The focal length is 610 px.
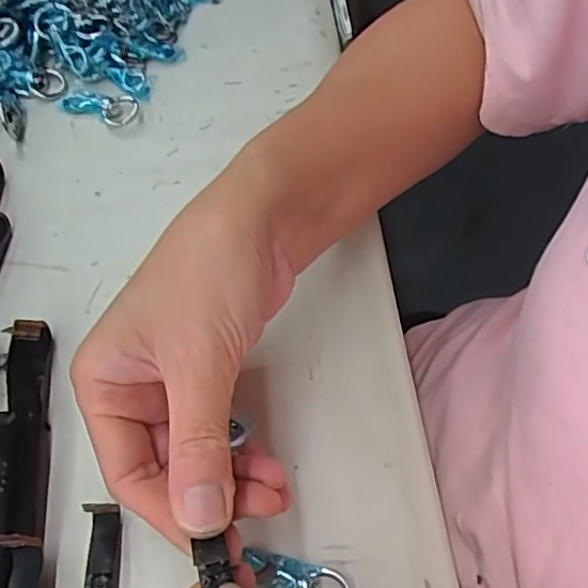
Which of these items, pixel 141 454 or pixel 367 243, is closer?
pixel 141 454

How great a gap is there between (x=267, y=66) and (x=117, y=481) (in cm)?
29.3

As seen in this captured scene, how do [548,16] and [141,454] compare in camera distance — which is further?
[548,16]

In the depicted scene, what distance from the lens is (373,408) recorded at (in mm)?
275

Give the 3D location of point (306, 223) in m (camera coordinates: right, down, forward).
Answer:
(0.005, -0.029, 0.263)

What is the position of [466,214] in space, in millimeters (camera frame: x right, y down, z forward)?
(124, -57, 447)

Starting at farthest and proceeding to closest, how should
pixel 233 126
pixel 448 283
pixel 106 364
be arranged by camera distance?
pixel 448 283 → pixel 233 126 → pixel 106 364

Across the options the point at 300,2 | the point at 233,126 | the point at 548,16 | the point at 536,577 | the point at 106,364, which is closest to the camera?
the point at 106,364

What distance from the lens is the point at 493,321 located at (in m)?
0.39

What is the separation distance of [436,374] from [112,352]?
0.748 feet

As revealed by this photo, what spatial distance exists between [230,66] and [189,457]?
293mm

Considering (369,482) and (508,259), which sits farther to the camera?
(508,259)

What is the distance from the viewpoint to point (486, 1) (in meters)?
0.32

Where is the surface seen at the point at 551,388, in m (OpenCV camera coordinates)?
(0.103, 0.038, 0.243)

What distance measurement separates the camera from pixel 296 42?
42.1cm

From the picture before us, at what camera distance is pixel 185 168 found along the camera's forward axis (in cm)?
36.1

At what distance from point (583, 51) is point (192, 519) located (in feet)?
0.85

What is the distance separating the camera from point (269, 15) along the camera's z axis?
43.6cm

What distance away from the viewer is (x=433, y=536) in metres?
0.24

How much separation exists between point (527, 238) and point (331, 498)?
29.0 cm

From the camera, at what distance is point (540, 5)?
11.48 inches

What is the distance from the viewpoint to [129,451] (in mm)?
217

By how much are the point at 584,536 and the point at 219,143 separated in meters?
0.28
